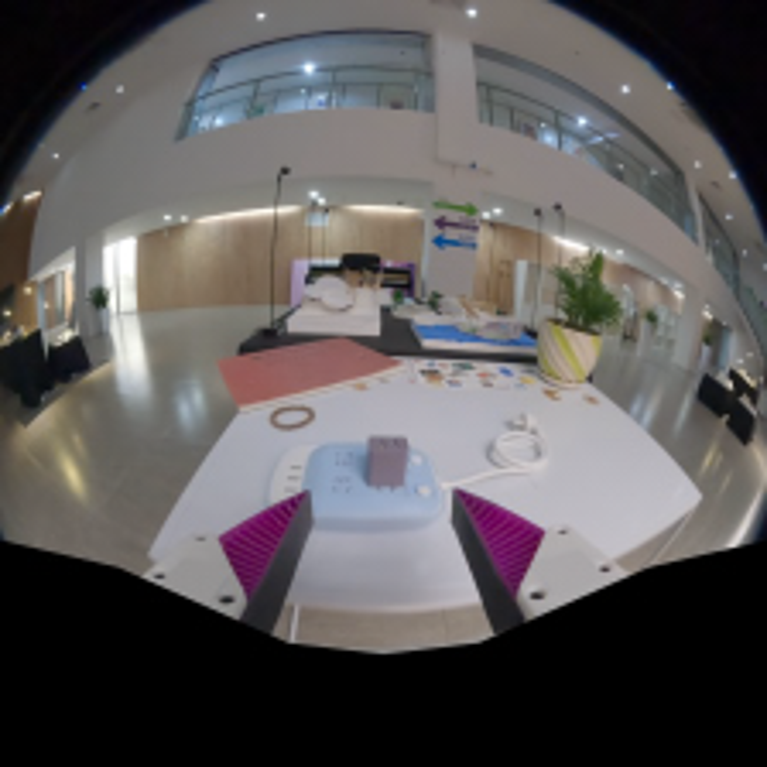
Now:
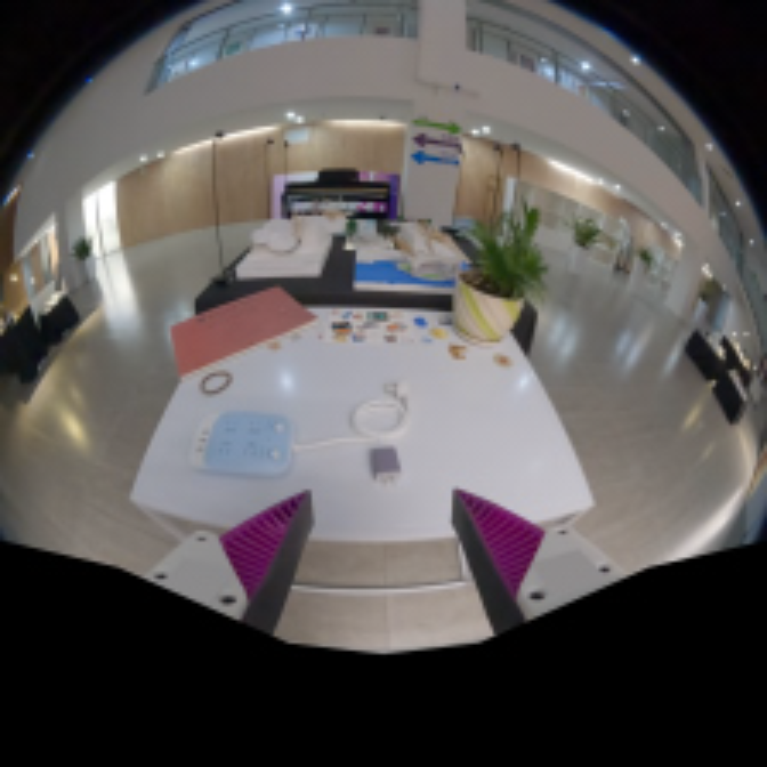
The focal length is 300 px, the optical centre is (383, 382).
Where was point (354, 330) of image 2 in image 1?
[446, 377]
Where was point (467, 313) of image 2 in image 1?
[558, 353]
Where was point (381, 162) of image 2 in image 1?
[398, 250]
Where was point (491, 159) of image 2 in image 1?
[501, 243]
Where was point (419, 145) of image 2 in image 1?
[439, 228]
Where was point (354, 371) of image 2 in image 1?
[465, 411]
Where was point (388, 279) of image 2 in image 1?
[455, 338]
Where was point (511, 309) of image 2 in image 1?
[597, 347]
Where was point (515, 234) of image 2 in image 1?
[588, 276]
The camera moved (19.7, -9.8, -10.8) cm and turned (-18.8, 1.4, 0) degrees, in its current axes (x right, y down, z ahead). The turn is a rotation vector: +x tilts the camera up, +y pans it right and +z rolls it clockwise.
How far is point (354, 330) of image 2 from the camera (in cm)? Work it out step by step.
Same point in image 1: (446, 377)
Lens distortion: small
With the camera's turn undone = (446, 377) rotated by (18.8, -1.4, 0) degrees = (442, 275)
Shift in x = 442 - 354 = 88 px
Pixels from centre = 442 - 383 = 59 px
Depth = (focal length × move right - pixels from centre × move ahead) / shift = (300 × 19.7 - 59 × (-10.8)) / 88 = (5910 - (-637.2)) / 88 = 6547.2 / 88 = 74.4 cm
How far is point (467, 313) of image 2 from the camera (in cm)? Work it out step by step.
Same point in image 1: (558, 353)
Lens distortion: too large to triangulate
Depth ≈ 68.2 cm
